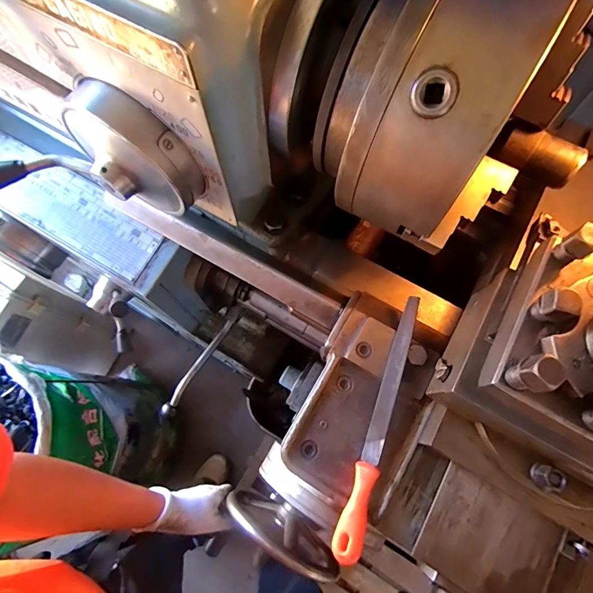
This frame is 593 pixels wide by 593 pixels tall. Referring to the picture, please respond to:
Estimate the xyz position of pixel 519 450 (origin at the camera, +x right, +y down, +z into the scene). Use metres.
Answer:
(0.214, 0.148, 0.355)

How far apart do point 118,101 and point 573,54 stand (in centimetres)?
39.7

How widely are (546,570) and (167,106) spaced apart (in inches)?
22.17

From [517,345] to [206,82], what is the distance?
299 mm

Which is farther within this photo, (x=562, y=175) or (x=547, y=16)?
(x=562, y=175)

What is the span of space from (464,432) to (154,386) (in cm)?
129.2

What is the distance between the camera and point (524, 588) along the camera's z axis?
0.353 meters

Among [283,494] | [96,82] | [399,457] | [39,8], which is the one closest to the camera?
[39,8]

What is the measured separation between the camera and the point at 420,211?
12.46 inches

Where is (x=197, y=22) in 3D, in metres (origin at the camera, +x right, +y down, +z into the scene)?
(-0.069, -0.190, 0.256)

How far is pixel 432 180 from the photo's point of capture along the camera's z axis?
28.9 centimetres

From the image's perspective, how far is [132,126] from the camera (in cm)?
38.3

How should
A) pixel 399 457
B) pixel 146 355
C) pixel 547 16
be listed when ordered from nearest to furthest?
1. pixel 547 16
2. pixel 399 457
3. pixel 146 355

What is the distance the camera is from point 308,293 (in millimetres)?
506

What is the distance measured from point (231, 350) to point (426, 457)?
2.003 ft

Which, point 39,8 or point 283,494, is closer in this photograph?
point 39,8

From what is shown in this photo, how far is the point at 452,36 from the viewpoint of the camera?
0.249 metres

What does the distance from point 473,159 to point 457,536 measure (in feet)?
1.167

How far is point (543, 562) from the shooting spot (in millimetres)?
360

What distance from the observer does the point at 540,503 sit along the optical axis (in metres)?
0.353

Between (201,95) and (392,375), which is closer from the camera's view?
(201,95)

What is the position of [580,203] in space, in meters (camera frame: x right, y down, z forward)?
(0.394, -0.129, 0.512)

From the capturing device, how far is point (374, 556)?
1.114 metres
